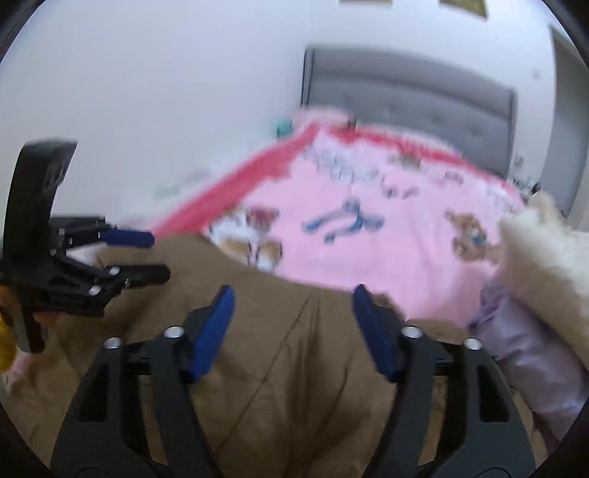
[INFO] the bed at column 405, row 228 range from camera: 19 in
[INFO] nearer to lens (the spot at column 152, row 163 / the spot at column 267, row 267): The spot at column 267, row 267
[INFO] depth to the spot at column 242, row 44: 30 in
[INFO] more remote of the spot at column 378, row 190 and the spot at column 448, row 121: The spot at column 448, row 121
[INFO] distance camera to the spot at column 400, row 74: 43 in
